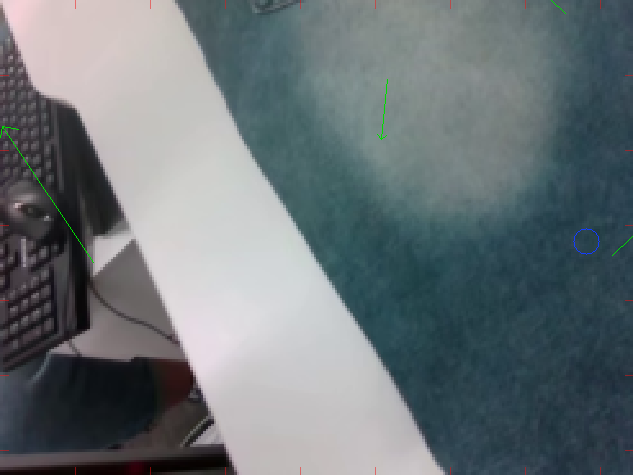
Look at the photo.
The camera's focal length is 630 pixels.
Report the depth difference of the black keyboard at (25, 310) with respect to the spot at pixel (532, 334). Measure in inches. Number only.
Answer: 19.0
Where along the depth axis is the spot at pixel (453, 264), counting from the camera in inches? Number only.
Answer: 9.2
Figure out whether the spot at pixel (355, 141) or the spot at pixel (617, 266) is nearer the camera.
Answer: spot at pixel (617, 266)
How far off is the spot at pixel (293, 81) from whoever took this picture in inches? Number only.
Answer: 11.8
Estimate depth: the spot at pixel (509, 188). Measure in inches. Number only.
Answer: 9.0
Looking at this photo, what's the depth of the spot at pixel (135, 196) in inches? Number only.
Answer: 13.6
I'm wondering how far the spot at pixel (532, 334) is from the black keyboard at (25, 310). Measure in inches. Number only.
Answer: 24.5
